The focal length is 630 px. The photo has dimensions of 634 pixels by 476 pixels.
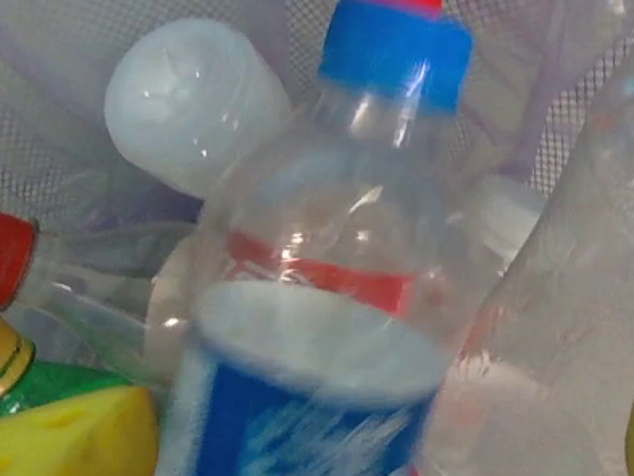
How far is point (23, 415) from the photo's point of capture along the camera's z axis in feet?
0.28

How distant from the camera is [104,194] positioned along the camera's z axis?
23.0 centimetres

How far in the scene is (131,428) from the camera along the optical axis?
0.09 metres

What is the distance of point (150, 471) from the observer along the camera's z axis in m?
0.10

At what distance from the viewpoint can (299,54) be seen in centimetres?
20.5

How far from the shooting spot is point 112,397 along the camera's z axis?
0.293 ft

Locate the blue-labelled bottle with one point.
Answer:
[317, 420]
